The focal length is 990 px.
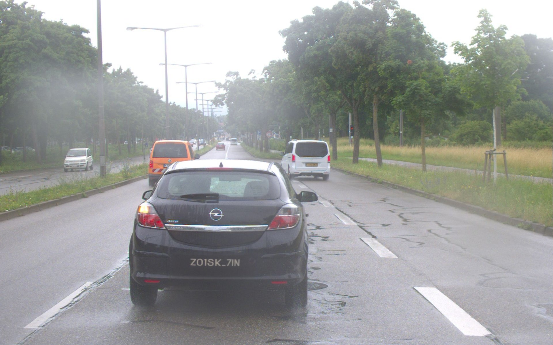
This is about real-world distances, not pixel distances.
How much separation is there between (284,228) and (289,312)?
0.72m

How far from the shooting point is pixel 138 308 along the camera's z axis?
8334 mm

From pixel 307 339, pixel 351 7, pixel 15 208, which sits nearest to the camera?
pixel 307 339

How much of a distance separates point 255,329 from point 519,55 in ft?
71.3

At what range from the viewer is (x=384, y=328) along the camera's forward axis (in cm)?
849

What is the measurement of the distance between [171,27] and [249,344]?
6563 centimetres

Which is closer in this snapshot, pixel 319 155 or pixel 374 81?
pixel 319 155

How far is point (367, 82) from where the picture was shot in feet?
203

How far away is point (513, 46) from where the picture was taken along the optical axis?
2949 centimetres

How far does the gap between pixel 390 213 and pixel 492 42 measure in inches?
310

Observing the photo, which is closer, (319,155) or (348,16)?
(319,155)

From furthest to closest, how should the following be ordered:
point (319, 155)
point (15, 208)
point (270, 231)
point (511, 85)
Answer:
point (319, 155), point (511, 85), point (15, 208), point (270, 231)

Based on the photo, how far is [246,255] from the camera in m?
8.34

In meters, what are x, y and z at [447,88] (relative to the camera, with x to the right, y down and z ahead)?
(7.12, -3.30, 40.69)

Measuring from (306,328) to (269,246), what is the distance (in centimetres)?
77

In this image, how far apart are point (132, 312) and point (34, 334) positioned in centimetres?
82

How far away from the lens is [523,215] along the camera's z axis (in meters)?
20.8

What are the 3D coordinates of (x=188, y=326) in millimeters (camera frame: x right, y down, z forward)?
(-725, 1315, 8278)

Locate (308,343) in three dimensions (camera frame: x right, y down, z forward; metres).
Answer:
(0.27, 1.38, 7.84)

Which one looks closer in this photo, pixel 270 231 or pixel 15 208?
pixel 270 231

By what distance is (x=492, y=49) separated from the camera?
28.6 metres

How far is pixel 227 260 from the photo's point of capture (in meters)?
8.27

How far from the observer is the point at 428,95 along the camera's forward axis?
39.4 m
